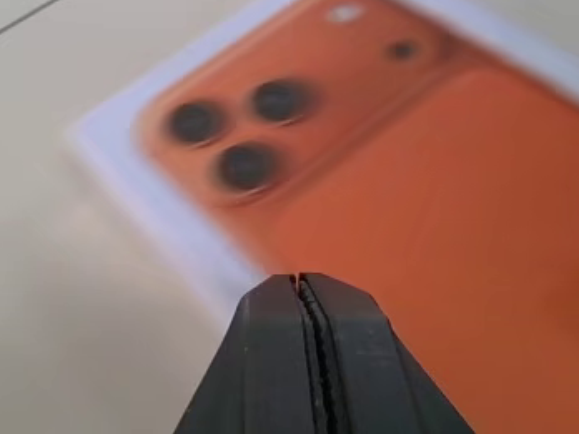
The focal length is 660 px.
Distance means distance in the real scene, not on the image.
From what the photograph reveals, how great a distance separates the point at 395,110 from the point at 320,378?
4.37 inches

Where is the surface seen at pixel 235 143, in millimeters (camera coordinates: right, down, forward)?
(-14, -19, 169)

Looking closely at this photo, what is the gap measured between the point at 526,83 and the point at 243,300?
0.118 metres

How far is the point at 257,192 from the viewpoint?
15.8 centimetres

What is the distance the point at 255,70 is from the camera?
0.186 metres

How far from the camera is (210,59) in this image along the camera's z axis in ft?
0.631

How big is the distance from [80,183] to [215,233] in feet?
0.140

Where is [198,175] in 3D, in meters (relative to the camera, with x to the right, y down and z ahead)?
(-0.023, -0.011, 0.167)

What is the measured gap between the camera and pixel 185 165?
17.0 centimetres

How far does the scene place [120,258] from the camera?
0.516ft

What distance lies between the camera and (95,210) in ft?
0.547

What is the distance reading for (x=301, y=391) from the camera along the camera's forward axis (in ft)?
0.215

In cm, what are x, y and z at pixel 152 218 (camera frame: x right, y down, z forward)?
(-3.4, 0.0, 16.3)

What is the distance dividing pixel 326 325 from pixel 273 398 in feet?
0.043

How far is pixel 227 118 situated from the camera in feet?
0.579

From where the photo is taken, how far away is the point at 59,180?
17.4 cm

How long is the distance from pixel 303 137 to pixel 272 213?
0.024m
